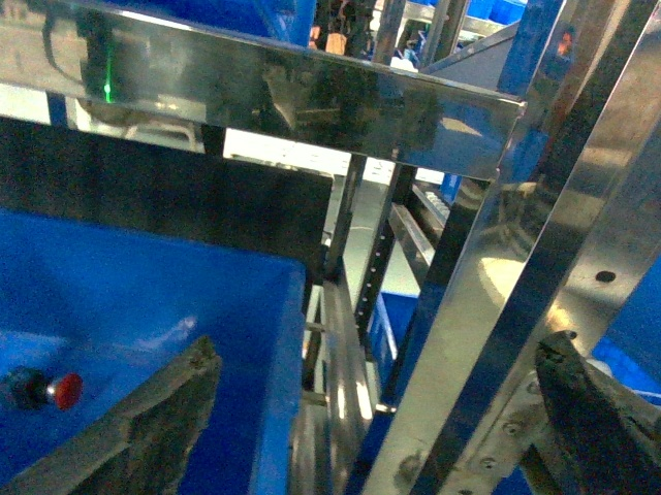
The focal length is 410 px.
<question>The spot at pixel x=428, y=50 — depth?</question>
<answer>0.772 metres</answer>
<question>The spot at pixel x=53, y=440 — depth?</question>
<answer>0.416 metres</answer>
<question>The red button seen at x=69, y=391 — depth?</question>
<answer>0.436 metres</answer>
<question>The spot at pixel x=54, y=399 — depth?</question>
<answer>0.425 metres</answer>
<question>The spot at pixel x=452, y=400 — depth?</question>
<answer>0.277 metres</answer>
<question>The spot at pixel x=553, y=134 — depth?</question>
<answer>0.189 metres</answer>
